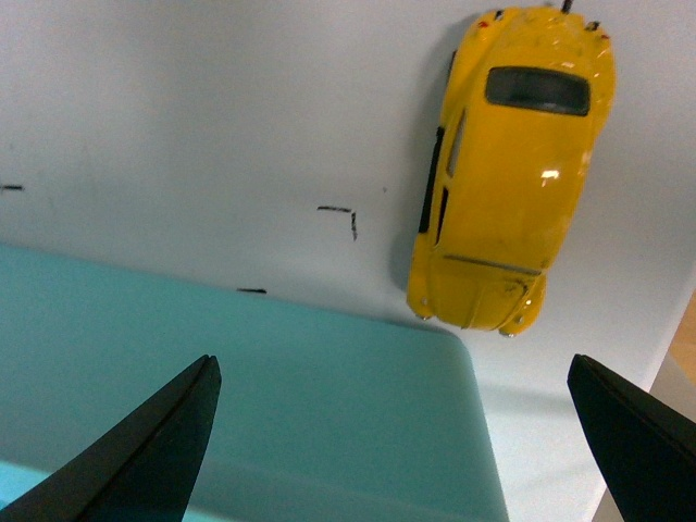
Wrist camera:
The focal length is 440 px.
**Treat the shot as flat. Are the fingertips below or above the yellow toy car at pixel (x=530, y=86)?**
The fingertips appear below the yellow toy car at pixel (x=530, y=86) in the shot.

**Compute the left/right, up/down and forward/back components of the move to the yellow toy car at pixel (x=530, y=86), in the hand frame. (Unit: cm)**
It needs 3.7 centimetres to the right, 5.5 centimetres up and 3.8 centimetres forward.

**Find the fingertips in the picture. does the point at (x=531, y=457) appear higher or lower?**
In the picture, the point at (x=531, y=457) appears lower than the fingertips.

